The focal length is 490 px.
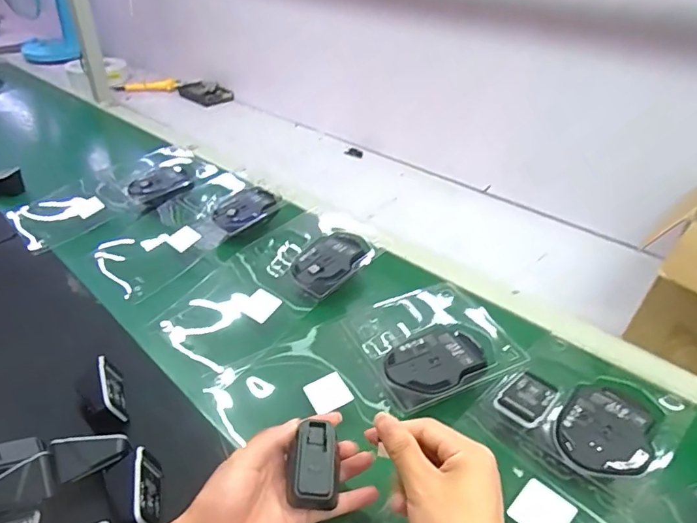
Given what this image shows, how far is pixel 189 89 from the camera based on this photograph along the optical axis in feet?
4.563

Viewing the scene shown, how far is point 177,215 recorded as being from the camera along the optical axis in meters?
0.826

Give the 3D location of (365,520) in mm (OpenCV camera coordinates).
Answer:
(15, 235, 431)

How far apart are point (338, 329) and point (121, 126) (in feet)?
3.839

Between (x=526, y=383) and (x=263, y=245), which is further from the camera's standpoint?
(x=263, y=245)

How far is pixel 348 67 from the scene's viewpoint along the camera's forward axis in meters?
1.287

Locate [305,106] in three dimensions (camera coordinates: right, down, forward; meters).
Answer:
(-0.135, -0.454, 1.512)

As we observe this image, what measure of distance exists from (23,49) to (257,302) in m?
1.911

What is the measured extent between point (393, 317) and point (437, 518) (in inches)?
12.61

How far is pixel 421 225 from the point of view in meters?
0.866

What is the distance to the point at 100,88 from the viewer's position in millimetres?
1555

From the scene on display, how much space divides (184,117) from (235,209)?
659mm

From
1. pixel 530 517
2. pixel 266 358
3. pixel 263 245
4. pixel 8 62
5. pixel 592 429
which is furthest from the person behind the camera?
pixel 8 62

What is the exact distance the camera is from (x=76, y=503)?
391mm

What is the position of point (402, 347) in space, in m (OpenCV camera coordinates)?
(0.059, 0.098, 0.558)

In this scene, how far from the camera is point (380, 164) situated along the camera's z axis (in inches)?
41.10

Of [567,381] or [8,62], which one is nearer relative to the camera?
[567,381]

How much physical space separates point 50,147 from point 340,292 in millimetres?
1563

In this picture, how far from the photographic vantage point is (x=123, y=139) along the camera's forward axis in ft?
4.827

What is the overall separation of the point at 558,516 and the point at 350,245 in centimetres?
42.0

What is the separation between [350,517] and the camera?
1.413ft

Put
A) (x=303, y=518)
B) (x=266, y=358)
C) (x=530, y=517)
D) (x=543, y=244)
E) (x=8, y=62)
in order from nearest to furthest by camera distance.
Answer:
(x=303, y=518), (x=530, y=517), (x=266, y=358), (x=543, y=244), (x=8, y=62)

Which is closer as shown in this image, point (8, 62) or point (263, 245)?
point (263, 245)
